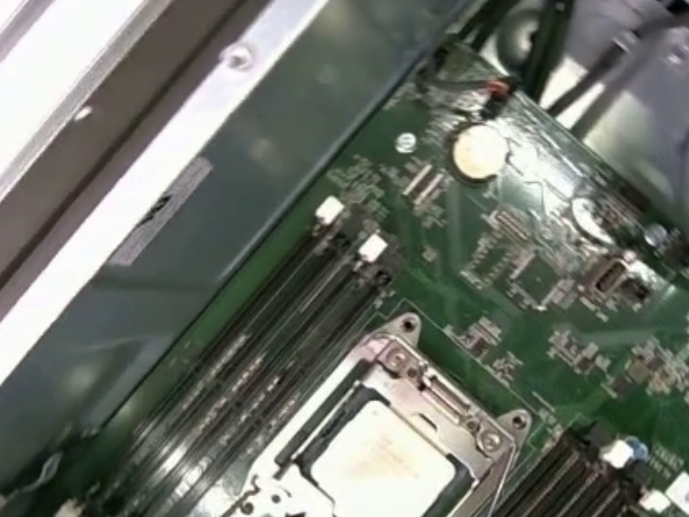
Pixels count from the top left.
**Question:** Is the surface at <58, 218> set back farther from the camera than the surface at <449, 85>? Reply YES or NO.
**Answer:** NO

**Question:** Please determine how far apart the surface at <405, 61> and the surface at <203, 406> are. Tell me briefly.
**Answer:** As the crow flies, the surface at <405, 61> to the surface at <203, 406> is 149 mm.

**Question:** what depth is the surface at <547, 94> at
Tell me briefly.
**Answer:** The surface at <547, 94> has a depth from the camera of 268 mm.

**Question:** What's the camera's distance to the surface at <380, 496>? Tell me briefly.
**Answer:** The camera sees the surface at <380, 496> at a depth of 235 mm.

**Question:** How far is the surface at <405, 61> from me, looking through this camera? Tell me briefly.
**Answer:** The distance between the lens and the surface at <405, 61> is 242 mm.

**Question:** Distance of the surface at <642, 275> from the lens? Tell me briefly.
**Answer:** Looking through the camera, the surface at <642, 275> is about 247 mm away.

